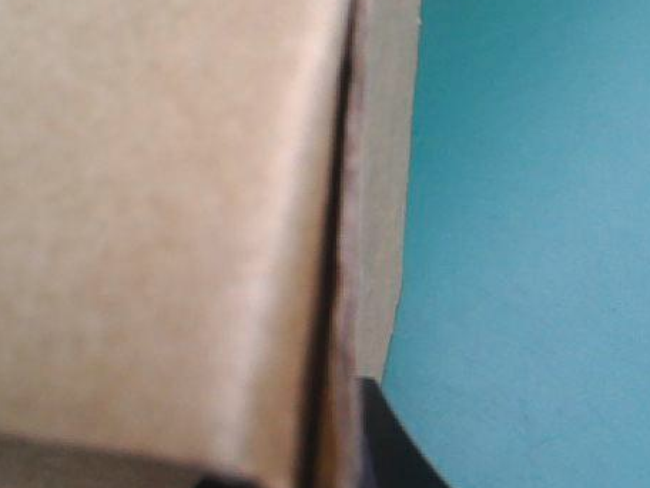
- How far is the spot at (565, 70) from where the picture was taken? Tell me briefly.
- The distance between the lens and the spot at (565, 70) is 10.7 inches.
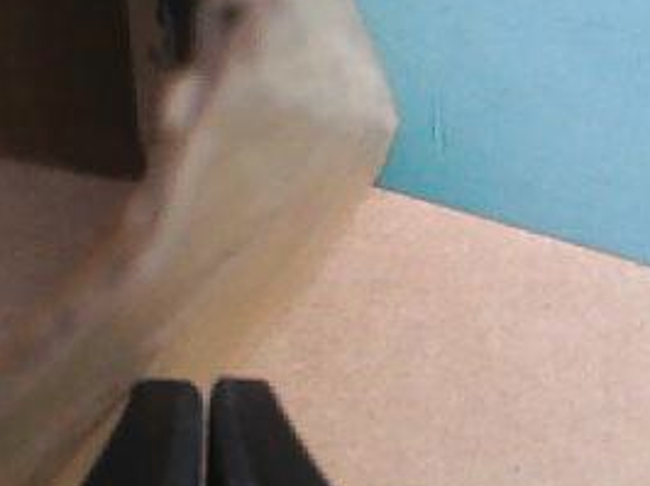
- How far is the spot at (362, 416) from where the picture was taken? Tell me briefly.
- The distance between the lens and the spot at (362, 416) is 8.9 inches.
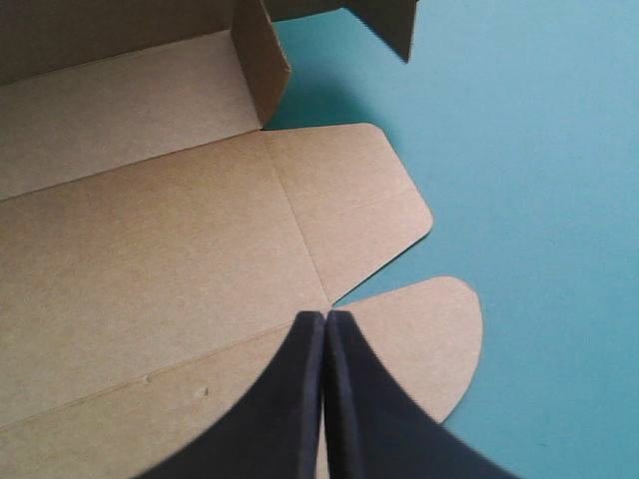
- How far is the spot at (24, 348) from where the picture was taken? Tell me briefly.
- The distance between the lens and the spot at (24, 348) is 12.7 inches.
